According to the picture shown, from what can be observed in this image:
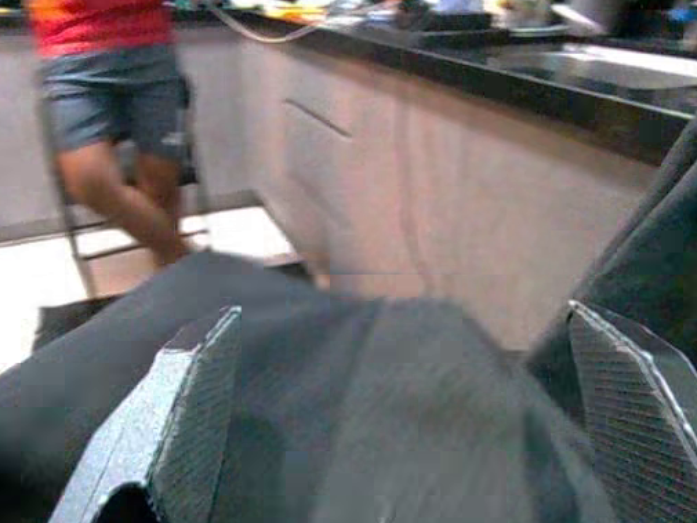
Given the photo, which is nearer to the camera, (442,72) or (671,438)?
(671,438)

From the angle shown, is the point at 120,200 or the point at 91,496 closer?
the point at 91,496

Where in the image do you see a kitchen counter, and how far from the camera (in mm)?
(509,54), 930 mm

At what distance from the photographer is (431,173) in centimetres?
101.5

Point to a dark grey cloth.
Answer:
(385,432)

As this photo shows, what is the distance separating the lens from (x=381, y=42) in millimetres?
1025

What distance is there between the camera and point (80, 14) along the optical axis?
1150 mm

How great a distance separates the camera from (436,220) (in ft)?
3.354

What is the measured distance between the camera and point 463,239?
96.8 centimetres

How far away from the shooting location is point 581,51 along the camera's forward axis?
989 mm

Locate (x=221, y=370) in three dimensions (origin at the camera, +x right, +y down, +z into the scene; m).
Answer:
(-0.021, 0.018, 0.093)

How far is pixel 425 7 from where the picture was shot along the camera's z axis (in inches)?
41.27

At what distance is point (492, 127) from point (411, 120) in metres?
0.207

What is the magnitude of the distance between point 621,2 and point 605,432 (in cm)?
116.2

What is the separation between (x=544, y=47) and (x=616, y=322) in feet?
3.406

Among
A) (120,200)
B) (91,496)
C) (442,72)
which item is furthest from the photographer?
(120,200)

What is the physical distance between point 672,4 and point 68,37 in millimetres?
1169

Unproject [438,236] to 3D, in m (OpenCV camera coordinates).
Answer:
(0.163, -0.045, 1.027)

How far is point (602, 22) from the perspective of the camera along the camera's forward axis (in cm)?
105.0
